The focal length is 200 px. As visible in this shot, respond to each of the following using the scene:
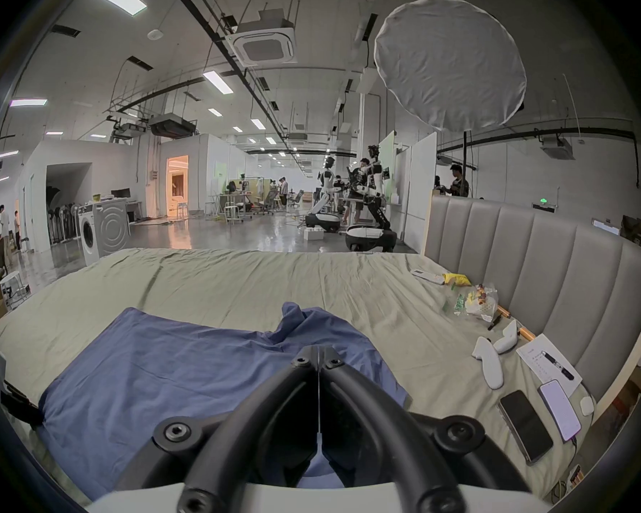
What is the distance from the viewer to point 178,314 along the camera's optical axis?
17.23 inches

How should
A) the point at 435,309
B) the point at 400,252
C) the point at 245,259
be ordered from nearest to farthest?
the point at 435,309, the point at 245,259, the point at 400,252

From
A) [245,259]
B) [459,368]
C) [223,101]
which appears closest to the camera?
[459,368]

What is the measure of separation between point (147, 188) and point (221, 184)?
2.80m

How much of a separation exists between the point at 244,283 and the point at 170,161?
8.17 metres

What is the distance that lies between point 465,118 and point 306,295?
1.24m

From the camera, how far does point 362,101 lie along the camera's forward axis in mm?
5058

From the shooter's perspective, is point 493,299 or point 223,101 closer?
point 493,299

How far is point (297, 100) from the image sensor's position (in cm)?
601.6

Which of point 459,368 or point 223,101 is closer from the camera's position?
point 459,368

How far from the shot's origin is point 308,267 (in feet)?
2.72

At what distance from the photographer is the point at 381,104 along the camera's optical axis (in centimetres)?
496.8

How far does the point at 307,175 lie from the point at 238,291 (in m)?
6.97

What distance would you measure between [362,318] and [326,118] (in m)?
8.16

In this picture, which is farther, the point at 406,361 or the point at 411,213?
the point at 411,213

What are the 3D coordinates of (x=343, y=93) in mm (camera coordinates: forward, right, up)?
(5303, 745, 5377)

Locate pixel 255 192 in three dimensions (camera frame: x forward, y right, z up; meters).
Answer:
(6.537, -2.217, 2.211)

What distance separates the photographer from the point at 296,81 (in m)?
5.07

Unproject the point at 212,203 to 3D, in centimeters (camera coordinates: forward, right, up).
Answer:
(627.4, -374.2, 184.8)

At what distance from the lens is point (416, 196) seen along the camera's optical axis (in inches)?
113.92

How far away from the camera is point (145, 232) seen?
4.02 meters

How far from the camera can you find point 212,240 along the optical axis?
11.565 feet

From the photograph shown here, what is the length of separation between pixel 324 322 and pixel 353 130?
7.67 metres
